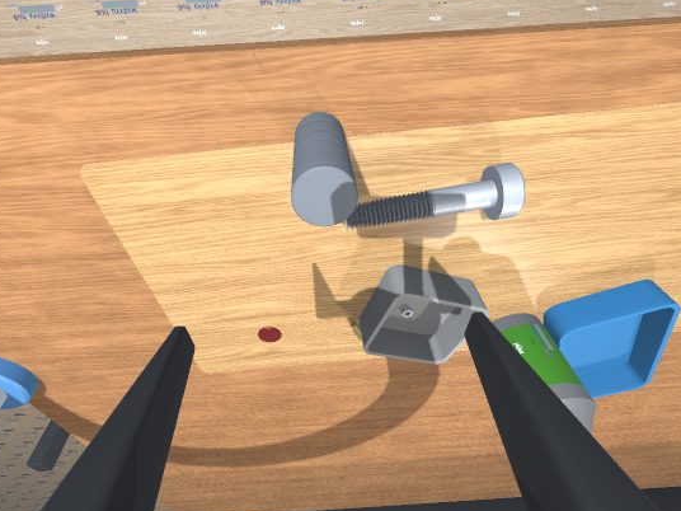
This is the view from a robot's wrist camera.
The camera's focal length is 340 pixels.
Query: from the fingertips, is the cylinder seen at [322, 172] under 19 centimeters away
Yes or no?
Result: Yes.
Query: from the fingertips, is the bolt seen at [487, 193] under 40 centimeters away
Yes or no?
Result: Yes.
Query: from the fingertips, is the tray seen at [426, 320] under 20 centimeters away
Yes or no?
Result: No.
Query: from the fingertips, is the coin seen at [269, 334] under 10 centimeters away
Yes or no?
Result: No.
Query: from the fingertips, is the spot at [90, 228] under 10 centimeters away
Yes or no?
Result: No.
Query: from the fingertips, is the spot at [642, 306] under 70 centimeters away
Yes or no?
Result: Yes.
